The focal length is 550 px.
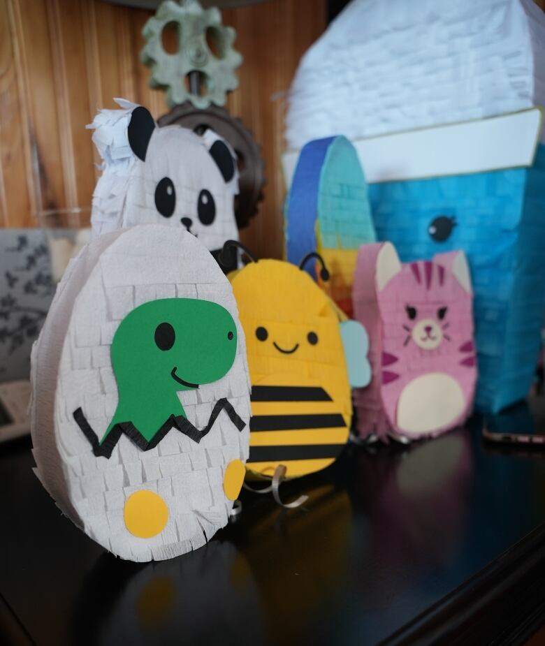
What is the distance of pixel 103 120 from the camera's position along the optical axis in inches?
19.1

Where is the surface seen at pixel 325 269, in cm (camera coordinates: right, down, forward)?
(6, -6, 65)

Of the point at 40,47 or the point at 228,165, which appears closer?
the point at 228,165

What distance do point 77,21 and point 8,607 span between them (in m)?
0.83

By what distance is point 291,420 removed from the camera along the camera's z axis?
20.6 inches

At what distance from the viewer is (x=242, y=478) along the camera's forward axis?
458mm

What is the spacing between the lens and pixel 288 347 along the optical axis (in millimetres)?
536

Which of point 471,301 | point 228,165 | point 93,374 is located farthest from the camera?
point 471,301

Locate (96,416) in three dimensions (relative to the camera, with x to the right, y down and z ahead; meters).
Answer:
(-0.12, 0.06, 0.38)

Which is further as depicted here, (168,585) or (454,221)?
(454,221)

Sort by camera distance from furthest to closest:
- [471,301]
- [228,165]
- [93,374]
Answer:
[471,301]
[228,165]
[93,374]

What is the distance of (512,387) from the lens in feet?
2.61

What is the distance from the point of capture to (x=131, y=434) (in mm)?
393

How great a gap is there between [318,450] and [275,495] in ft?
0.25

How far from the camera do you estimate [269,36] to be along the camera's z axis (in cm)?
108

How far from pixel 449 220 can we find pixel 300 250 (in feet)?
0.81

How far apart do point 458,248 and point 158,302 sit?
1.72 ft

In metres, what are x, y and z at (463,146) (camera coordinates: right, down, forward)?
(0.26, -0.24, 0.76)

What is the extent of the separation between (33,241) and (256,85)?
0.54 m

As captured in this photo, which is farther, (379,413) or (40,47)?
(40,47)

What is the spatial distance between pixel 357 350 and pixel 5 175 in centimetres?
60

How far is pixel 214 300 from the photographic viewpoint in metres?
0.44

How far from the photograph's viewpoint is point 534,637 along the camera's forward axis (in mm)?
449
